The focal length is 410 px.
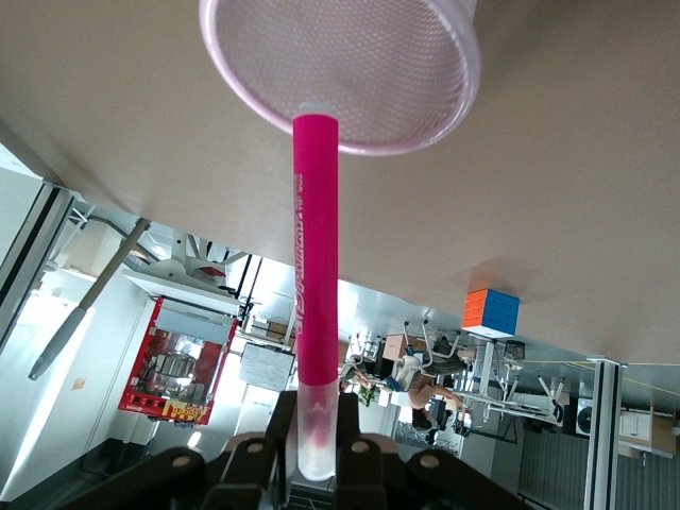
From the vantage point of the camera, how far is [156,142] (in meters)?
0.423

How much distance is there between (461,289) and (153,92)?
0.499 metres

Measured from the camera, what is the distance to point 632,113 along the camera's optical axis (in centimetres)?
23.4

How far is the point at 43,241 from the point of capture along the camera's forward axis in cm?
67.4

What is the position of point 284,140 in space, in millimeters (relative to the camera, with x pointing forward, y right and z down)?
(359, -52, -104)

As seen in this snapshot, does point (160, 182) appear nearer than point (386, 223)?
No

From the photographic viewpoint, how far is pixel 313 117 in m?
0.128

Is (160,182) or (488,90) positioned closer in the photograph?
(488,90)

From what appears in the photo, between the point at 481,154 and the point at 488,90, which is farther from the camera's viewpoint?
the point at 481,154

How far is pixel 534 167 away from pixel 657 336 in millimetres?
500

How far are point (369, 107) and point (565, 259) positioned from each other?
36.2 cm

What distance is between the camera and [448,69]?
0.484 ft

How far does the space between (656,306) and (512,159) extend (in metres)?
0.359

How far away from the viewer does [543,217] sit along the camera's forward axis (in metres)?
0.370

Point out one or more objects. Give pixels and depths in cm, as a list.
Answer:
- pink marker (315, 267): 13.2 cm
- pink cup (340, 69): 17.5 cm

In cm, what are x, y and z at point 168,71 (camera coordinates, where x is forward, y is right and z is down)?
(30.6, -13.1, -14.1)

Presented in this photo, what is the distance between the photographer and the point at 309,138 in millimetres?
129

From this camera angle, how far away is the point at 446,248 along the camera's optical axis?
1.631 feet
